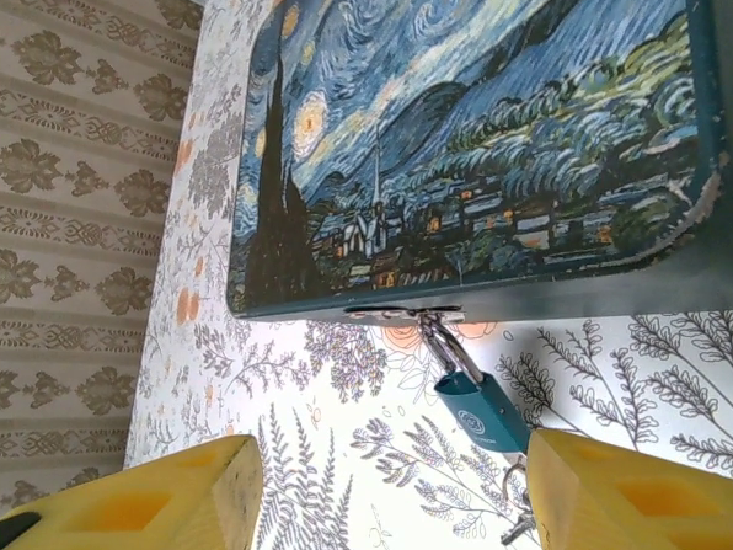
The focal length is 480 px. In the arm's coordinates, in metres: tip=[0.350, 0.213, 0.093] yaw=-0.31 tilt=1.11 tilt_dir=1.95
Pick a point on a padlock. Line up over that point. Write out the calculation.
Padlock: at (479, 404)
Where the gripper would land: (415, 453)
Error right in the image ≈ -0.022 m (as if seen from straight overhead; perspective puts the point's pixel right of the landing spot)
Error up in the image ≈ 0.012 m
Image right, in the arm's axes = (cos(yaw), sin(yaw)) = (cos(-0.31), sin(-0.31)) = (0.952, -0.305)
Image up, in the arm's axes = (-sin(yaw), cos(yaw)) = (0.305, 0.952)
Move = error right · image right + error up · image up = -0.022 · (0.952, -0.305) + 0.012 · (0.305, 0.952) = (-0.017, 0.018) m
Target = tip + move = (0.350, 0.213) + (-0.017, 0.018) = (0.333, 0.231) m
Length of the move = √((-0.017)² + 0.018²) = 0.025 m
Lined up to begin with (within 0.02 m)? 0.025 ≥ 0.02, so no
